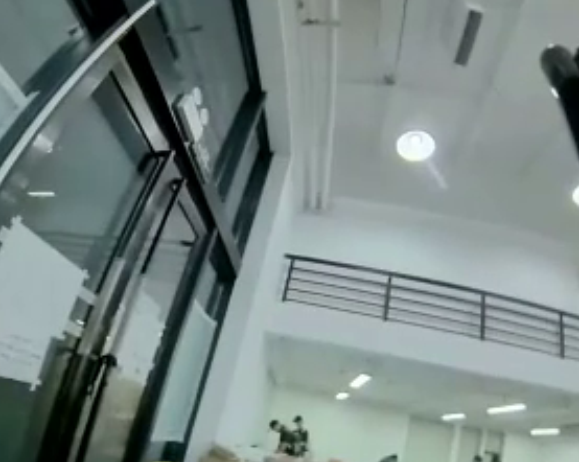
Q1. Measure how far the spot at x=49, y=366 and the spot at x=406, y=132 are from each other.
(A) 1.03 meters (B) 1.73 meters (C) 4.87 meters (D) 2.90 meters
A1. C

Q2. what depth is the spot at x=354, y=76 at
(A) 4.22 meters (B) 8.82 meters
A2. A

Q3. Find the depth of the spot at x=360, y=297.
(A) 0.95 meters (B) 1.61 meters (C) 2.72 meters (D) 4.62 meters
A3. D

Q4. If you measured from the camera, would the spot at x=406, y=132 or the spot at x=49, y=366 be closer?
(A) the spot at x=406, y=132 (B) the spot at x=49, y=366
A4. B

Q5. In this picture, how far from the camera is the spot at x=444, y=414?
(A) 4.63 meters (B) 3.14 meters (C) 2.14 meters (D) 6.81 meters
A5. A

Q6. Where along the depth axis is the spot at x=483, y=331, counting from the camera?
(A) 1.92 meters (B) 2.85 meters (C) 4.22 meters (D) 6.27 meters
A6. C

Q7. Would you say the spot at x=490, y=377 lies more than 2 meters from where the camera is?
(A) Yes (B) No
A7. A

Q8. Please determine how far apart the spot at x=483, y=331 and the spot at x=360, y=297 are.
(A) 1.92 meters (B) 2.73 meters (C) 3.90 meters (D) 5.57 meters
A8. A

